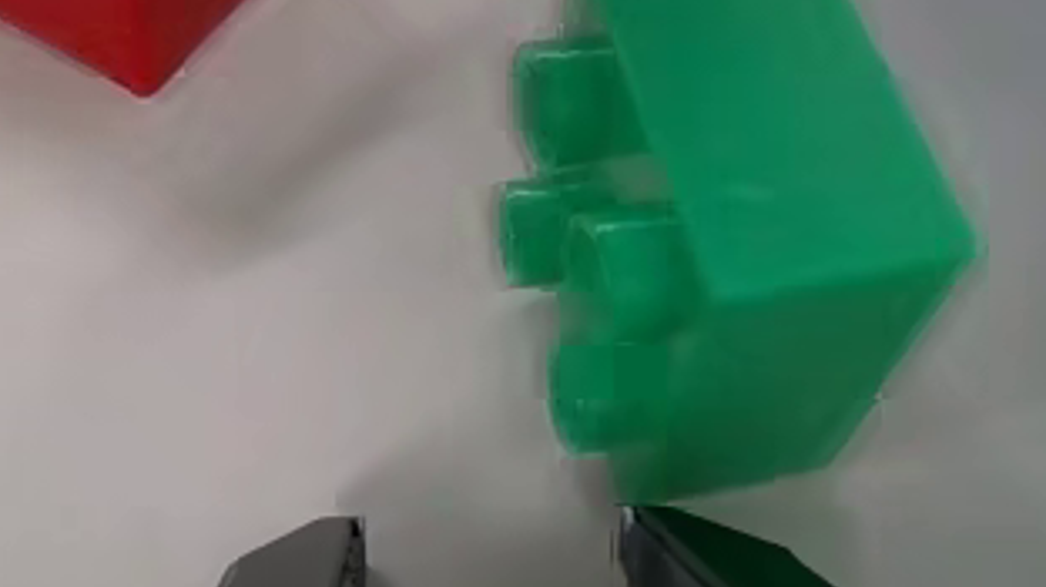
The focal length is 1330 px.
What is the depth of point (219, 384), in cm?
10.9
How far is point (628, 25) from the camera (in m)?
0.09
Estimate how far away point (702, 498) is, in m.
0.11
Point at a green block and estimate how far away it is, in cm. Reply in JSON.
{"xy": [739, 219], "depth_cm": 8.7}
